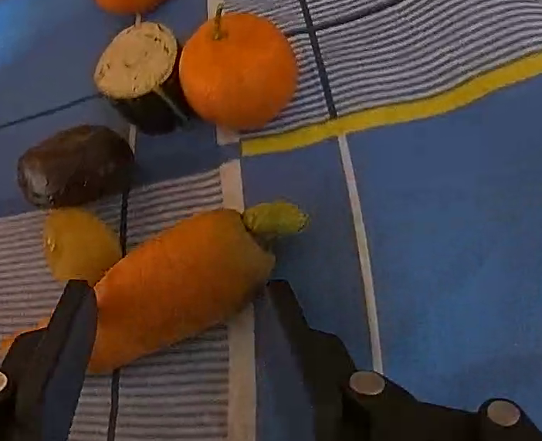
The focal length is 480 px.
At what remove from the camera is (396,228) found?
5.10 inches

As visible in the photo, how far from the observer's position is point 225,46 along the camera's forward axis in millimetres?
137

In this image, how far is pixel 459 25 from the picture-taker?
14.7 cm

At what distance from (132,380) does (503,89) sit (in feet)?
0.474

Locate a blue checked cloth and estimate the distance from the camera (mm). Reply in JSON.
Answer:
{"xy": [535, 205], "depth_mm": 119}

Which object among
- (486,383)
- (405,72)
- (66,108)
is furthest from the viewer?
(66,108)

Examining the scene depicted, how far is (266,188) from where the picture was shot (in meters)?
0.147

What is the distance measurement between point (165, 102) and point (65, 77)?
7.5 centimetres

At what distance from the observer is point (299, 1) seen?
0.173m

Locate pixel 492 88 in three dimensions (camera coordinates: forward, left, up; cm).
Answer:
(13.5, -7.2, 3.9)

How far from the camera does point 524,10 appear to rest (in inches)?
5.53

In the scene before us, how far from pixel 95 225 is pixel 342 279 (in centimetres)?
7.6

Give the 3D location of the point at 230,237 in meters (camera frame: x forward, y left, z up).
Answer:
(0.122, 0.010, -0.004)

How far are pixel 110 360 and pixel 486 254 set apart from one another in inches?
4.24

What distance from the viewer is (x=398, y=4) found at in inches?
6.22

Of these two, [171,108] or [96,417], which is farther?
[171,108]

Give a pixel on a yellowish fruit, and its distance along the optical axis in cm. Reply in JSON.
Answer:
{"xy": [81, 244], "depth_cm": 13.6}

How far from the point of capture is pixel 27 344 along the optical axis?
85mm

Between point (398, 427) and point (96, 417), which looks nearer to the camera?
point (398, 427)
